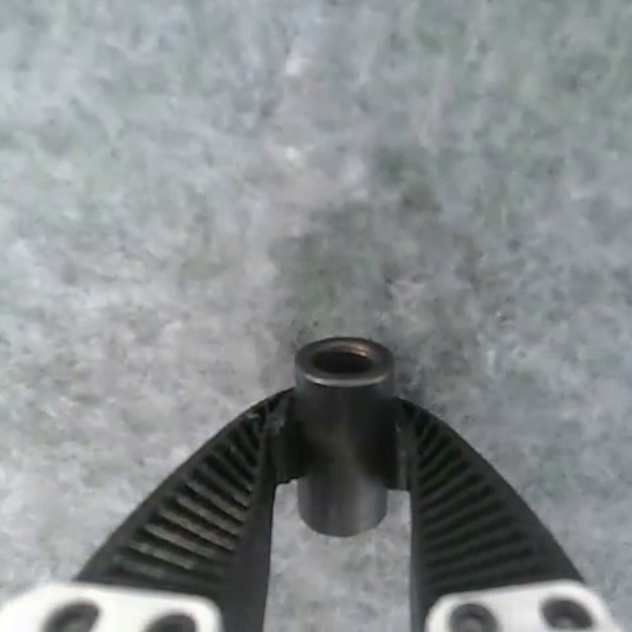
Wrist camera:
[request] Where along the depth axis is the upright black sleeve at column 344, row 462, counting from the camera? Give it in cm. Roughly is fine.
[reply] 11 centimeters, roughly.
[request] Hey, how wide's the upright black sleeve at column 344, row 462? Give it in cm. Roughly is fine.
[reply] 2 centimeters wide.
